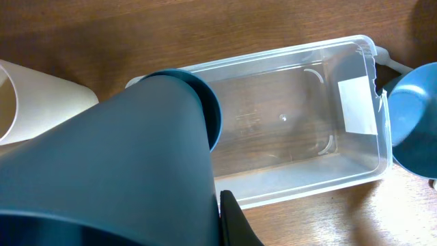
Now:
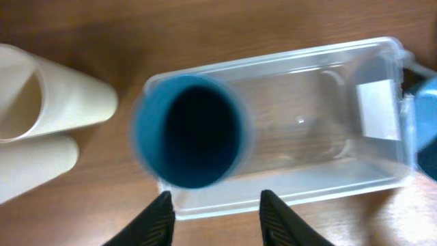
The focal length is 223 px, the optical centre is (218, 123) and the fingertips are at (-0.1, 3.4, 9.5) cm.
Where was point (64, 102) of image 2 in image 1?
[35, 106]
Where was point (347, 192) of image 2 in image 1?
[331, 187]
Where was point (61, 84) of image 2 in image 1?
[31, 89]
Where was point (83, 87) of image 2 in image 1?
[57, 91]
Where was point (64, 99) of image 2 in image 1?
[35, 104]
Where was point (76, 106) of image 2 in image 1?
[50, 110]
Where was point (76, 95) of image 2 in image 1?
[49, 100]
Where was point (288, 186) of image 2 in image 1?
[274, 183]
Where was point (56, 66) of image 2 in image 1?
[26, 71]
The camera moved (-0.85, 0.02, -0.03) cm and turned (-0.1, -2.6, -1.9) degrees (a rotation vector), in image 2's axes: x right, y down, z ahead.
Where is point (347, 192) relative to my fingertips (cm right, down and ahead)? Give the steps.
Same point in image 1: (331, 187)
Lens distortion: small
Without the rotation = (331, 187) rotated by (0.1, 2.6, 1.9) degrees = (342, 192)
Shift in x = 342 − 347 = -5 px, too small to triangulate
Depth by eye ≈ 27.5 cm
Right of the camera ≈ 16.1 cm
Down from the camera ≈ 8.6 cm
Offset = (right, down, depth) − fingertips = (16.1, 8.6, 27.5) − (-0.1, 3.4, 9.5) = (16.2, 5.2, 18.0) cm
Between the fingers? no
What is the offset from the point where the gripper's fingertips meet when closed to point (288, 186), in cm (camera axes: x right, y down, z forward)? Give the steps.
Same point in image 1: (274, 183)
Lens distortion: small
Without the rotation = (274, 183) rotated by (0.1, 2.6, 1.9) degrees = (283, 185)
Shift in x = 283 − 288 = -5 px, too small to triangulate
Depth by eye ≈ 33.3 cm
Right of the camera = (x − centre x) × depth / focal length = (288 − 218) × 33.3 / 223 = 10.5 cm
Down from the camera = (y − centre y) × depth / focal length = (186 − 123) × 33.3 / 223 = 9.4 cm
Offset = (right, down, depth) − fingertips = (10.5, 9.4, 33.3) − (-0.1, 3.4, 9.5) = (10.6, 6.0, 23.8) cm
Between the fingers? no
